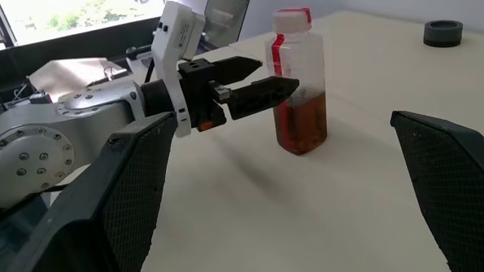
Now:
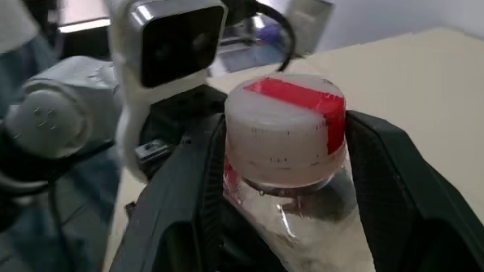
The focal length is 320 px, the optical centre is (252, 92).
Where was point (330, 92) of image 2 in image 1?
moved
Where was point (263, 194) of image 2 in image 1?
moved
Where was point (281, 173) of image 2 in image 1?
moved
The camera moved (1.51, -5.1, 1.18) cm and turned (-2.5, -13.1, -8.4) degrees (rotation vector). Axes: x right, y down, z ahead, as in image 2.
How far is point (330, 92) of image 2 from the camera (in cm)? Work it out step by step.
In image 1: it moved, so can't triangulate
Estimated depth ~ 9.8 cm
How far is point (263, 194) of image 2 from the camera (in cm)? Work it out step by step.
In image 1: it moved, so can't triangulate
Estimated depth ~ 9.8 cm
